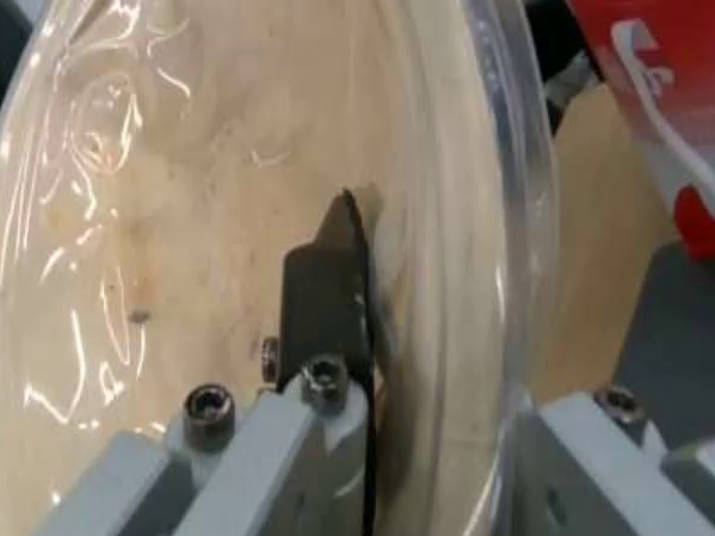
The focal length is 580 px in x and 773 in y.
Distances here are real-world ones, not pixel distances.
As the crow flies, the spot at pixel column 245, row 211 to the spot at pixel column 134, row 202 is 4.3 centimeters.
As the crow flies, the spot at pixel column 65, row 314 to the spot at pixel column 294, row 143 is 9.1 centimeters.
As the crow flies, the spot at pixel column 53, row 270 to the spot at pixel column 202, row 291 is 5.4 centimeters.
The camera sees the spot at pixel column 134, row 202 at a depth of 19.4 centimeters.
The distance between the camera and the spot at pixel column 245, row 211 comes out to 18.1 centimeters.
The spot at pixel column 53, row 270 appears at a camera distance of 19.1 centimeters.
